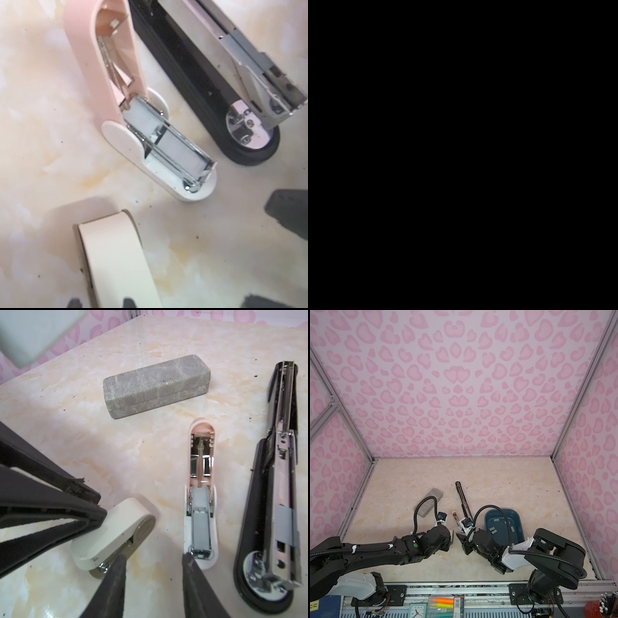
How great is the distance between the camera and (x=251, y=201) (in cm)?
17.2

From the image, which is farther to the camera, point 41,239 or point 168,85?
point 168,85

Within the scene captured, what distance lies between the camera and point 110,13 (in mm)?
101

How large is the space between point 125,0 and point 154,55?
75 millimetres

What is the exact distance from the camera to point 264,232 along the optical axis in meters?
0.17

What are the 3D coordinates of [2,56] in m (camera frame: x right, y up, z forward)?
(-0.090, 0.054, 0.151)

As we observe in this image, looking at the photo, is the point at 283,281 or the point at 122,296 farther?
the point at 283,281

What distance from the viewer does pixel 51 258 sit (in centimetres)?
13.2

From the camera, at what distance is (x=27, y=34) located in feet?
0.52

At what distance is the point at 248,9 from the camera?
212 millimetres

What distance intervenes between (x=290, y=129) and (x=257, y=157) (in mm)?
37

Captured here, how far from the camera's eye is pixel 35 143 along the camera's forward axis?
144 mm

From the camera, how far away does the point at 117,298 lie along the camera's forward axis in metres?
0.10

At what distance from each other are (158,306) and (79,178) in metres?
0.07

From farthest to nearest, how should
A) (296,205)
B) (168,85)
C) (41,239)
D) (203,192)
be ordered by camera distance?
1. (168,85)
2. (203,192)
3. (41,239)
4. (296,205)

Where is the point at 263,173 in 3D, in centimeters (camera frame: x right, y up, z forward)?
(6.1, -1.1, 17.9)

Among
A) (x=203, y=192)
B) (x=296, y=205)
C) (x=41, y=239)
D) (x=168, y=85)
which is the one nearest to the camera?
(x=296, y=205)

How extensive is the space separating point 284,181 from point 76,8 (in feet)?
0.48

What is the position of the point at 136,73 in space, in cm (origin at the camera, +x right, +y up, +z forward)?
(-1.0, 3.6, 13.4)

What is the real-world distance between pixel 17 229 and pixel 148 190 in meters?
0.07

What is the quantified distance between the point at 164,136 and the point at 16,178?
8.0cm

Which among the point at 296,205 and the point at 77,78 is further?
the point at 77,78

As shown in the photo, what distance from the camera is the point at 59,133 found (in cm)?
14.9
